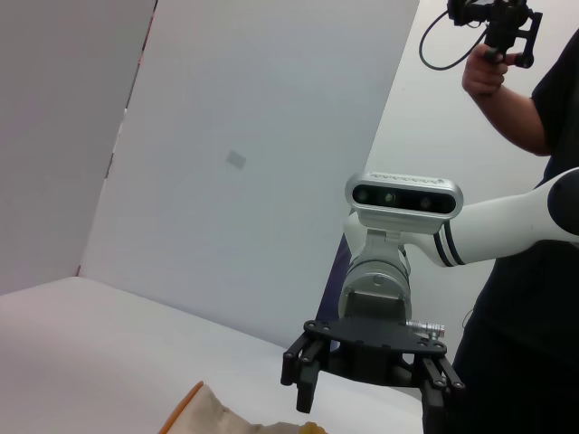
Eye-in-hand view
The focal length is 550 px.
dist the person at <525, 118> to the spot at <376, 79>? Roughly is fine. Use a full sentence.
The segment joining the person at <525, 118> and the spot at <376, 79> has a length of 9in.
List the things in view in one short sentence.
A white robot arm with a black gripper and a camera, a person in dark clothes holding a black device, a white table, pale panels, and a beige item with an orange-brown edge.
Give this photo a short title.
Robot arm over a white table
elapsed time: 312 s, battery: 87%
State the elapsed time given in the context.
312 s
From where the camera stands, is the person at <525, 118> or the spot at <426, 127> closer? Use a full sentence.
In the comparison between the person at <525, 118> and the spot at <426, 127>, the closer to the camera is the person at <525, 118>.
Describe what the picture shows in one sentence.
A white robot arm with a camera and black gripper reaches over a white table while a person in dark clothing stands behind it holding up a black device.
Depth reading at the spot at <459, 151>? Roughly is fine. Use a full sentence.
The picture puts the spot at <459, 151> at a depth of 56in.
